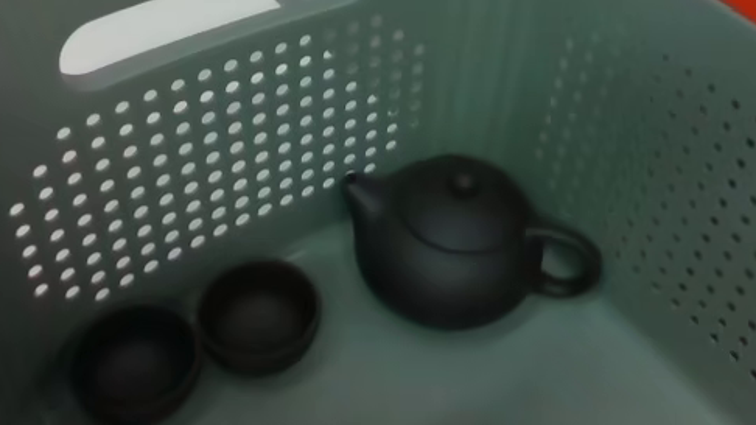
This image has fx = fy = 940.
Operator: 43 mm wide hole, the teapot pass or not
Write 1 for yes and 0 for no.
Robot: 0
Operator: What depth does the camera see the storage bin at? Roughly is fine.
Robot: 374 mm
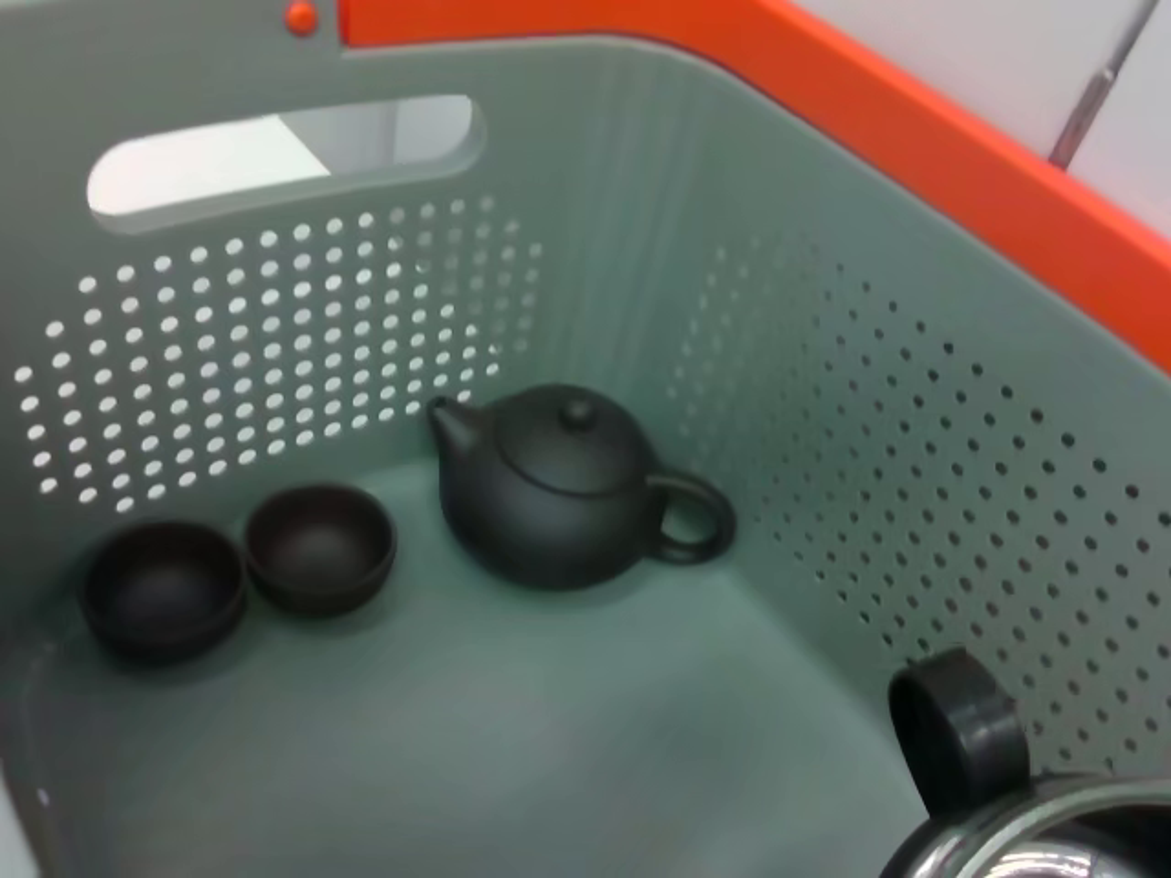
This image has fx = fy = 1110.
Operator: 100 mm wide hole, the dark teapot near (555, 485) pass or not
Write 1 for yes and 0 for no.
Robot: 1
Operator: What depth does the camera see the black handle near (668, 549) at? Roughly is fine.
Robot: 401 mm
